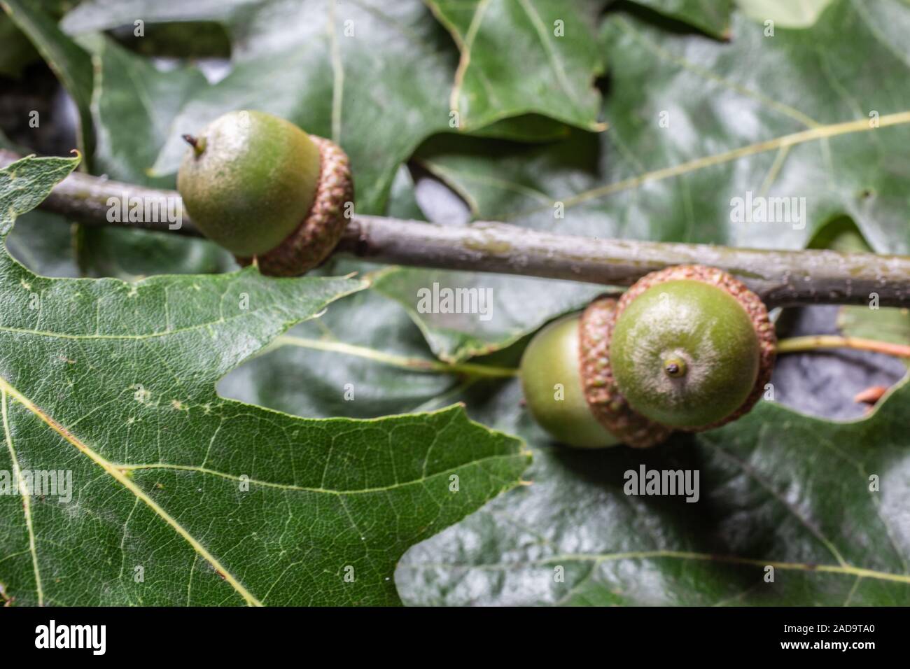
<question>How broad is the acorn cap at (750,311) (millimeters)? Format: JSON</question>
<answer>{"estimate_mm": 19}</answer>
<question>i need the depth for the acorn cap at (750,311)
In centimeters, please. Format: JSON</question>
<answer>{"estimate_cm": 14.1}</answer>
